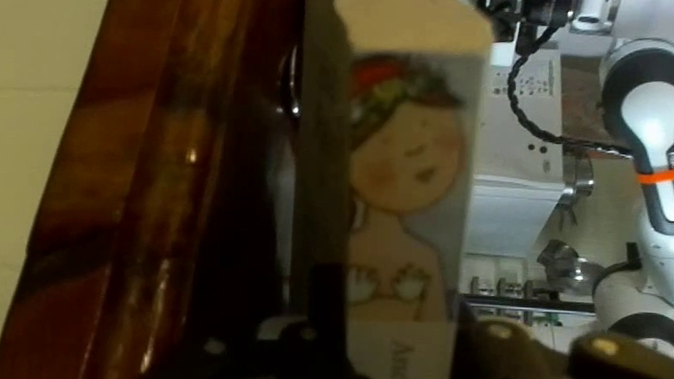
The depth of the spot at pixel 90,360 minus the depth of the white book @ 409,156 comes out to 1 inch.
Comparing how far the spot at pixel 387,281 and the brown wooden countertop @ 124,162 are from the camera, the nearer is the spot at pixel 387,281.
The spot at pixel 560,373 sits 4 inches from the camera.
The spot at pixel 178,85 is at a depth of 7 inches.
